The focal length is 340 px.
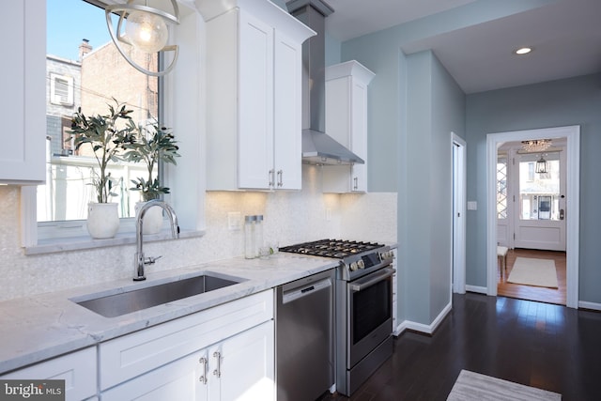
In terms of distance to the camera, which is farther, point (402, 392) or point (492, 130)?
point (492, 130)

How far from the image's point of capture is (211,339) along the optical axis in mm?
1503

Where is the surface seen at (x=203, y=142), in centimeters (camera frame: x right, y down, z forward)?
(-62, -37, 216)

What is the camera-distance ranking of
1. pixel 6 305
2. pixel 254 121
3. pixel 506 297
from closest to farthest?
pixel 6 305 < pixel 254 121 < pixel 506 297

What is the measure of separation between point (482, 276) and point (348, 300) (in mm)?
3211

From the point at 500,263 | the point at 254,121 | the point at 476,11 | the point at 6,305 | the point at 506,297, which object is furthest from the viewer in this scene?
the point at 500,263

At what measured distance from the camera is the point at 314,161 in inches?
114

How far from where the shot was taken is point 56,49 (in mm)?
1833

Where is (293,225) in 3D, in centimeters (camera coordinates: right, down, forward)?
(-6, 23, 302)

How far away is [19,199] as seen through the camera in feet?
4.82

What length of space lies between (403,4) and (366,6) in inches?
12.2

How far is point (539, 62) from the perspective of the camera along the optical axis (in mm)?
3707

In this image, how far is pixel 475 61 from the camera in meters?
3.65

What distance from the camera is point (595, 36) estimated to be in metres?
3.10

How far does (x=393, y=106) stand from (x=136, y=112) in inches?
89.9

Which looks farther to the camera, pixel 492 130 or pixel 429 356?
pixel 492 130

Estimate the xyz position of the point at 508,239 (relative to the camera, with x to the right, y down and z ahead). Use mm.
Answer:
(5024, 930, 8188)

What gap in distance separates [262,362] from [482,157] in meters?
4.25

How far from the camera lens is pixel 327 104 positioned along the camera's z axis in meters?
3.30

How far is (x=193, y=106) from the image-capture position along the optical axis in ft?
7.04

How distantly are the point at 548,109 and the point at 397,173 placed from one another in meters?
2.54

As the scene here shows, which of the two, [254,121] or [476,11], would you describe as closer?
[254,121]

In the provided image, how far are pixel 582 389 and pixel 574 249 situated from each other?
2.29m
